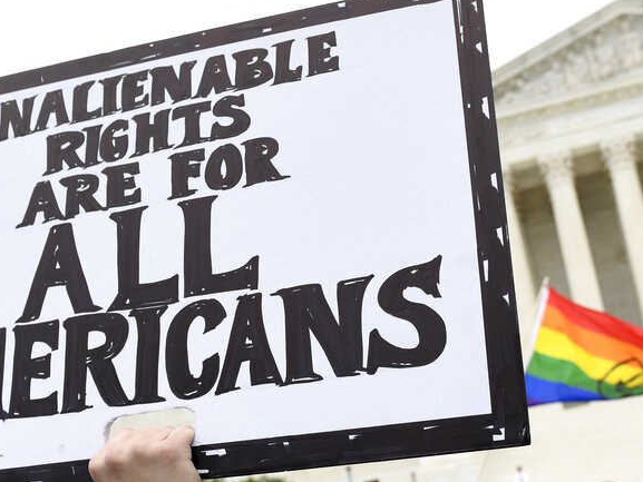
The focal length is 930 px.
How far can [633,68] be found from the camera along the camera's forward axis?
38.6 m

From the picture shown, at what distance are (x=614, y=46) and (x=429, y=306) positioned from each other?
3973cm

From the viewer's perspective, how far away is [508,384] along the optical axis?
200 centimetres

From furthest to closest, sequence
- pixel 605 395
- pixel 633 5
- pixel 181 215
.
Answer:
1. pixel 633 5
2. pixel 605 395
3. pixel 181 215

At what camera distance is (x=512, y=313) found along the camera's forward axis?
6.68 feet

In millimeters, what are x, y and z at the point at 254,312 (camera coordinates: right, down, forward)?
(-161, 173, 2241)

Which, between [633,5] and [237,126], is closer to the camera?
[237,126]

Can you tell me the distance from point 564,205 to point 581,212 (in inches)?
178

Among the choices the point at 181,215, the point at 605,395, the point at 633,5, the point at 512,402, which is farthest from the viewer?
the point at 633,5

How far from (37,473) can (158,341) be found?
424 millimetres

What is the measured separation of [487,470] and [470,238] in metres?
29.1

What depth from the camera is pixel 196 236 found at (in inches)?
94.3

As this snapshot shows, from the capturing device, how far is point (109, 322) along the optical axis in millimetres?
2352

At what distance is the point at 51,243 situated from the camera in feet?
8.28

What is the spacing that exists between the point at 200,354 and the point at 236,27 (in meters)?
0.98

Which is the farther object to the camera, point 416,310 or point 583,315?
point 583,315

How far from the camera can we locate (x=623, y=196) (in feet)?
123

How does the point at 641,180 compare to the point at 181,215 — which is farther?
the point at 641,180

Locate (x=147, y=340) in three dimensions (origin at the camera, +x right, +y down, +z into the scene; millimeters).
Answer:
(-428, 245, 2289)

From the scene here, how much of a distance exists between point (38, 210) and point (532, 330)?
8850 mm

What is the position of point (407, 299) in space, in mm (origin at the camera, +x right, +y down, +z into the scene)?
(200, 138, 2157)

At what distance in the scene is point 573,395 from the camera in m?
9.97

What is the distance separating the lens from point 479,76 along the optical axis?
236 centimetres
